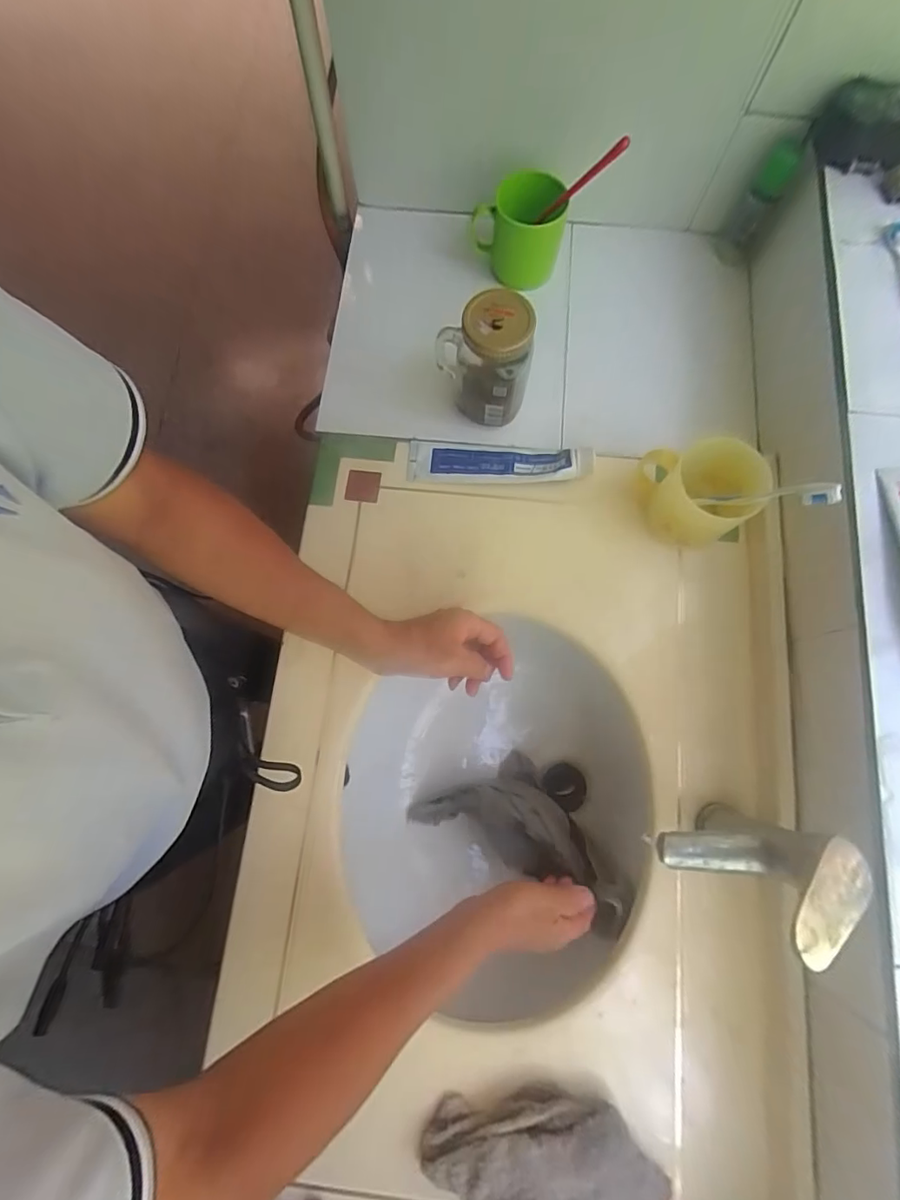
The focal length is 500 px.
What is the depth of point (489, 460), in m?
0.584
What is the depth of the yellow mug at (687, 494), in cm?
53.1
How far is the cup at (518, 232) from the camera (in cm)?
63.5
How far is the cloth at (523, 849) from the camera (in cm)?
60.2
